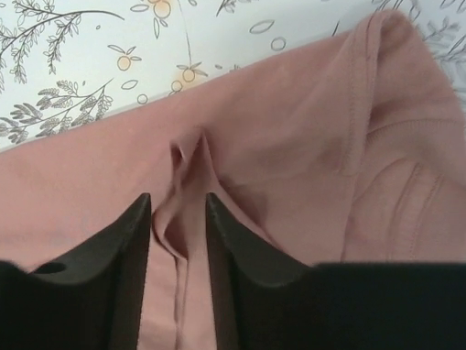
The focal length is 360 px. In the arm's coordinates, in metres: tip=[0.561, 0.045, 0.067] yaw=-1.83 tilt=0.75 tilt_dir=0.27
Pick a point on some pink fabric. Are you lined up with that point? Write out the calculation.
Pink fabric: pixel (330, 143)
Spot straight below the gripper: (211, 175)
Gap right in the picture ~ 0.055 m
Gap up in the picture ~ 0.022 m
Picture right, in the arm's axes = (cos(yaw), sin(yaw)) = (cos(-1.83), sin(-1.83)) = (-0.256, -0.967)
Picture up, in the arm's axes = (-sin(yaw), cos(yaw)) = (0.967, -0.256)
Move = gap right * picture right + gap up * picture up = 0.055 * (-0.256, -0.967) + 0.022 * (0.967, -0.256) = (0.007, -0.059) m
Goal = tip + move = (0.561, 0.045) + (0.007, -0.059) = (0.568, -0.014) m
Distance to move = sqrt(0.007**2 + (-0.059)**2) = 0.059 m
Lined up (within 0.02 m)? 0.059 >= 0.02, so no
